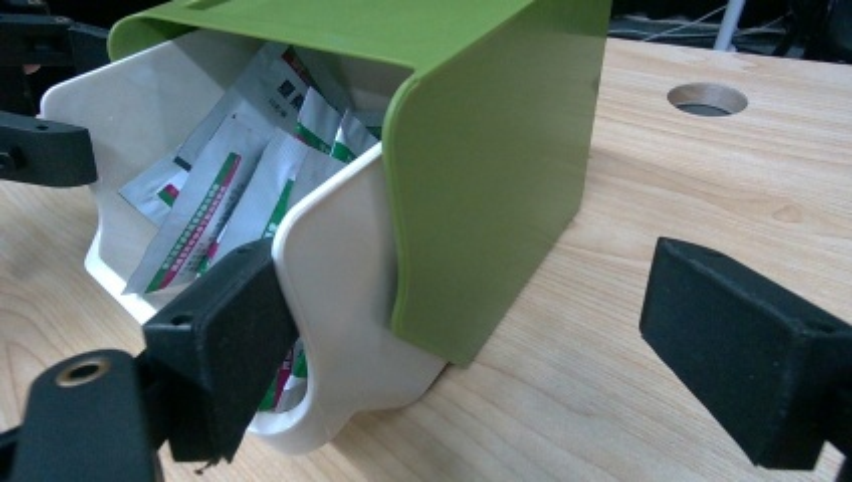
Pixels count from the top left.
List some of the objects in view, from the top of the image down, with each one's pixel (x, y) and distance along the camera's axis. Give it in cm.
- white sachet packet: [270, 91]; 17.1 cm
- white sachet packet: [318, 123]; 16.2 cm
- white sachet packet: [226, 165]; 16.3 cm
- green plastic storage box: [400, 268]; 11.5 cm

